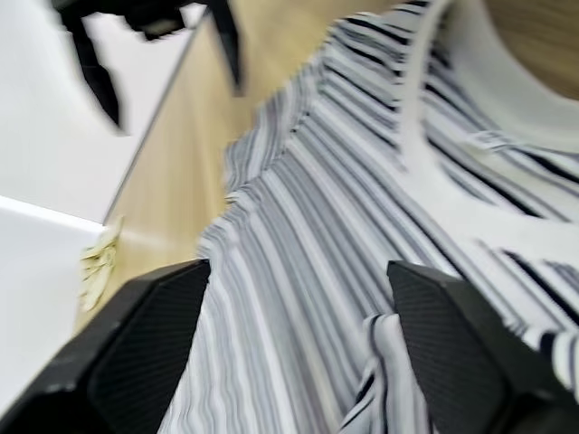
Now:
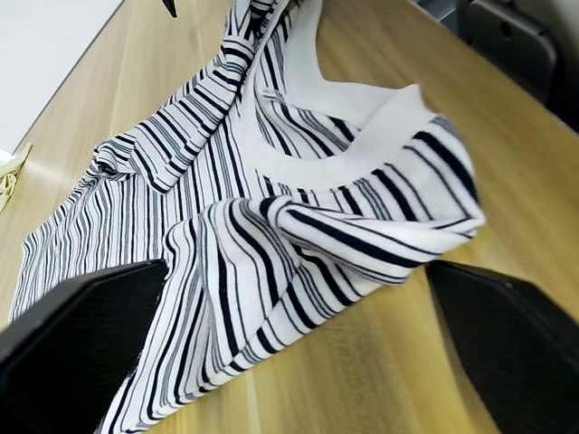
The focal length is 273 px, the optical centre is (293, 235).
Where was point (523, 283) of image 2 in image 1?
on the gripper
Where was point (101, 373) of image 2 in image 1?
on the gripper
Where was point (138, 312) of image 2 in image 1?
on the gripper
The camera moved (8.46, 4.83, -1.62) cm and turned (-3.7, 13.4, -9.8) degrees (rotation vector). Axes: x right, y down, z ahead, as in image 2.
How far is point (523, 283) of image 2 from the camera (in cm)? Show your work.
In image 1: it moves with the camera, so can't triangulate
Depth by eye ~ 6.2 cm
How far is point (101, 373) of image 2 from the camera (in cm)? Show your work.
In image 1: it moves with the camera, so can't triangulate
Depth by eye ~ 6.4 cm
